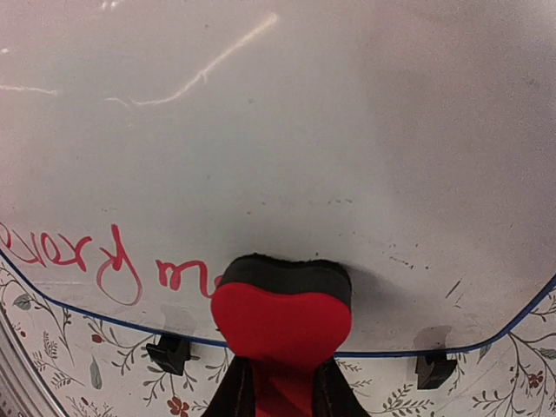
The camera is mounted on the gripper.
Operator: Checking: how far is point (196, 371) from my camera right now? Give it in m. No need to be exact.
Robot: Approx. 0.17 m
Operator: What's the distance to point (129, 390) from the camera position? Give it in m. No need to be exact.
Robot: Approx. 0.17 m
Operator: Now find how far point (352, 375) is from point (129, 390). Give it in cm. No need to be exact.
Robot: Approx. 16 cm
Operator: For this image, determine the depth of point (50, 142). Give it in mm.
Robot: Approx. 72 mm
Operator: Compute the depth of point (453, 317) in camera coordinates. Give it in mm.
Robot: Approx. 101 mm
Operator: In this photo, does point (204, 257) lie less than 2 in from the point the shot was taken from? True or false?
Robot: False
